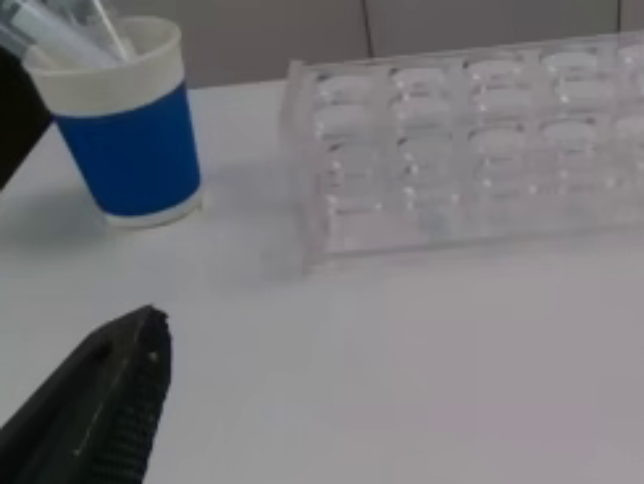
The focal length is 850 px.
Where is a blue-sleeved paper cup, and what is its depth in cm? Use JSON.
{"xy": [116, 106], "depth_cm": 41.5}
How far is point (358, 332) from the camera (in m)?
0.375
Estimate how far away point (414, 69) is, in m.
0.418
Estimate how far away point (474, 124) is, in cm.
38.1
